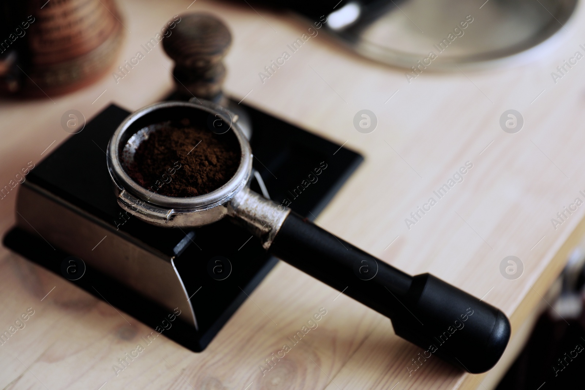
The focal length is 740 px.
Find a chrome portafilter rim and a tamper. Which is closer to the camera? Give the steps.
Chrome portafilter rim: pixel (165, 203), depth: about 32.9 cm
Tamper: pixel (202, 61), depth: about 40.3 cm
Depths: 32.9 < 40.3
Closer to the camera: chrome portafilter rim
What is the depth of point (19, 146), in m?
0.443
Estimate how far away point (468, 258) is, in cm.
40.7
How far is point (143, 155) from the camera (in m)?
0.353
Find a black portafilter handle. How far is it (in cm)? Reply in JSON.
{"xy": [400, 296], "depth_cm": 34.4}
